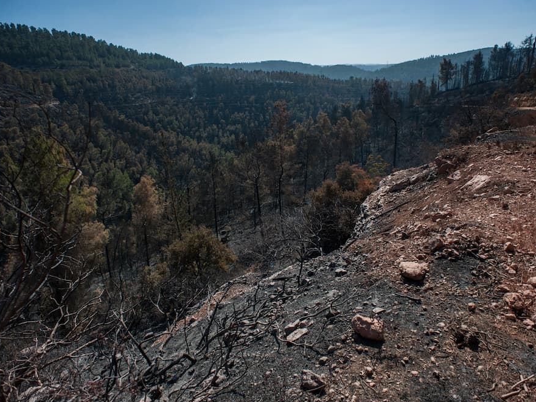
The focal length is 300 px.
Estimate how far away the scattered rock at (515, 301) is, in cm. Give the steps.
Edge pixels: (503, 300), (523, 300)
True span ≈ 28.8 cm
Span in pixels = 523 − 503 = 20 px
Depth = focal length × true span ÷ span in pixels = 300 × 28.8 ÷ 20 = 432.0 cm
